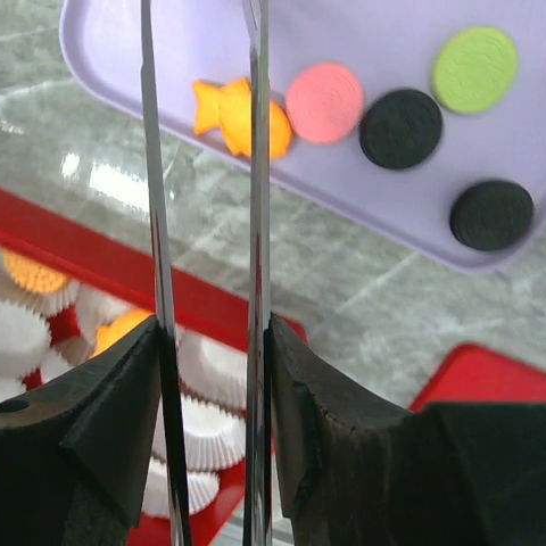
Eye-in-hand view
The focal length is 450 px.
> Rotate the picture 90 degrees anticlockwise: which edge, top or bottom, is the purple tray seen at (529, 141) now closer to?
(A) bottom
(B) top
B
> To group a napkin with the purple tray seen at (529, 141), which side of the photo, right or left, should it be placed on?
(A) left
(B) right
B
